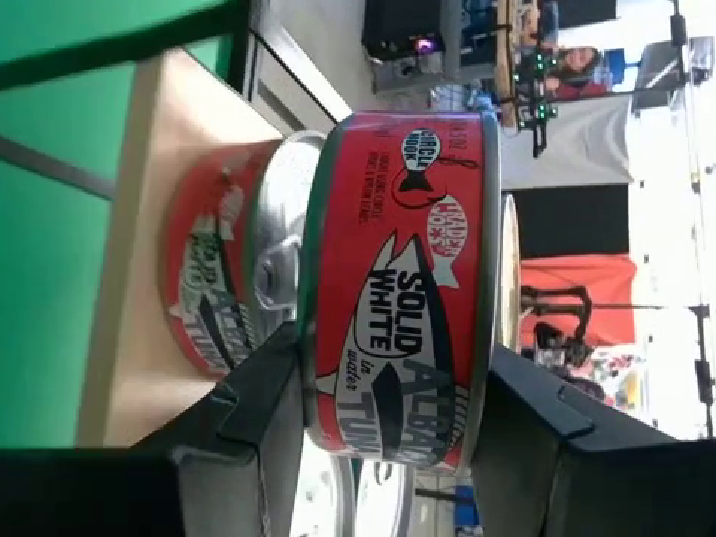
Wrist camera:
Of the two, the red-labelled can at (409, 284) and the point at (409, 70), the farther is the point at (409, 70).
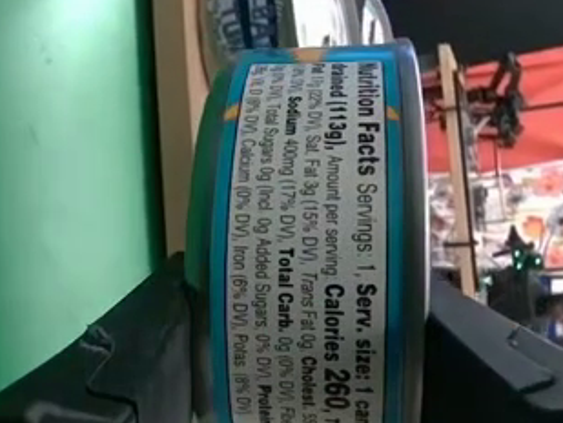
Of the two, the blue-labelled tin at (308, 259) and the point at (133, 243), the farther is the point at (133, 243).
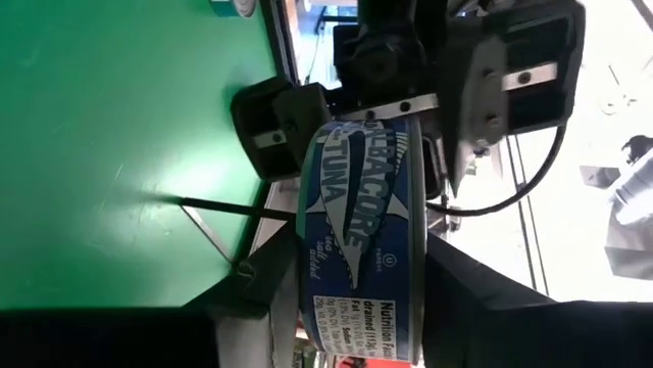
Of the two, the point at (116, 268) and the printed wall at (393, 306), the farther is the point at (116, 268).
